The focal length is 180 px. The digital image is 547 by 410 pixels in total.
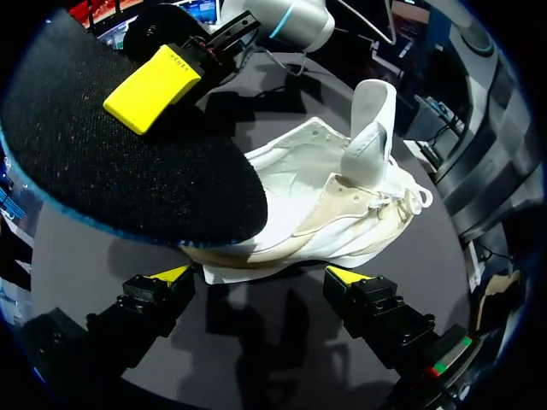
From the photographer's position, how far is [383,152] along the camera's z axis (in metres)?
0.082

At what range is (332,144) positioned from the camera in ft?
0.415

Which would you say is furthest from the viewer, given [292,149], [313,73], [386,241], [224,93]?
[313,73]

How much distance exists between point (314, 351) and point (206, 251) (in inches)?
5.96

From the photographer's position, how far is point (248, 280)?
0.175 meters

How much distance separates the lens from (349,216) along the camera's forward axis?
0.114 metres

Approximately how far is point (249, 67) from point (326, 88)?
278 millimetres

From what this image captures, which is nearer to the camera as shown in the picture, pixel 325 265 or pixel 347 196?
pixel 347 196

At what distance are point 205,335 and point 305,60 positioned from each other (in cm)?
89.7

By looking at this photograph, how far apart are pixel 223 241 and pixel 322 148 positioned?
10.5 cm

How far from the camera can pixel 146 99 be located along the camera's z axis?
4.4cm

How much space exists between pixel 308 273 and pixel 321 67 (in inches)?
28.20

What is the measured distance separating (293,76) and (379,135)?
0.518 m

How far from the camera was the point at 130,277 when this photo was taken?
0.162 meters

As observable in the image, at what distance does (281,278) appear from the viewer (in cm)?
17.7

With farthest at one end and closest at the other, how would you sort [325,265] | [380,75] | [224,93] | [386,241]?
[380,75] > [224,93] > [325,265] > [386,241]

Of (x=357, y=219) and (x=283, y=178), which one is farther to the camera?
(x=283, y=178)

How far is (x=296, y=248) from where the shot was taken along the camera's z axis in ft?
0.371

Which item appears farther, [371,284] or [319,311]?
[319,311]

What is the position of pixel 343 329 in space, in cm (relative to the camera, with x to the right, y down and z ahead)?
(8.0, 13.3, 14.7)

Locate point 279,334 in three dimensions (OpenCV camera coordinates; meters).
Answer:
(0.012, 0.130, 0.147)

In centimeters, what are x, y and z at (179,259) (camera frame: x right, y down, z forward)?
(-10.1, 6.2, 18.1)

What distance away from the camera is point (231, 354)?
5.24 inches
